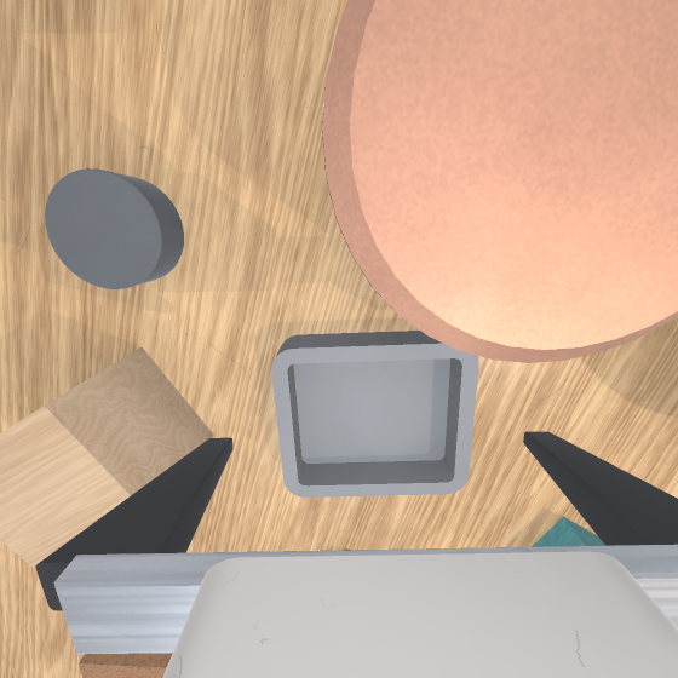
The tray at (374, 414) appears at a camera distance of 0.18 metres.
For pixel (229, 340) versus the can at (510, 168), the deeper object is pixel (229, 340).
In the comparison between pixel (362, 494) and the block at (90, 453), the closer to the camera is the block at (90, 453).
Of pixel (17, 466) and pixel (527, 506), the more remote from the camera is pixel (527, 506).
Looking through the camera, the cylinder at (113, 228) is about 0.14 metres away.
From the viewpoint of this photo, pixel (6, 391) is 0.19 metres away.
